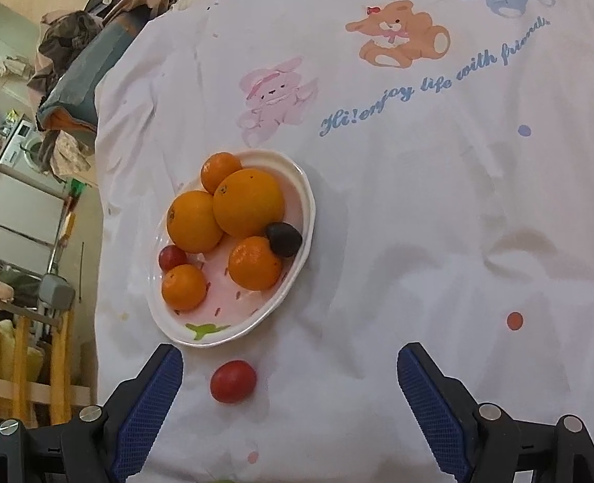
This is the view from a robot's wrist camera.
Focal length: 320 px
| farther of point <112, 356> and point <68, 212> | point <68, 212> |
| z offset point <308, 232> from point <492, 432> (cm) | 17.9 |
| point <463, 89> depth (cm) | 23.1 |
